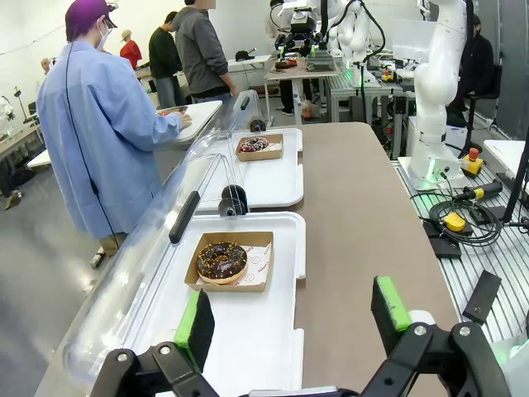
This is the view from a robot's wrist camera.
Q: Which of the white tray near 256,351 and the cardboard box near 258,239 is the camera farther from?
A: cardboard box
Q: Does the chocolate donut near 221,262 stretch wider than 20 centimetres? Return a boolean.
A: false
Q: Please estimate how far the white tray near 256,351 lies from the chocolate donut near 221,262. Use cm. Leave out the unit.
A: 17.9
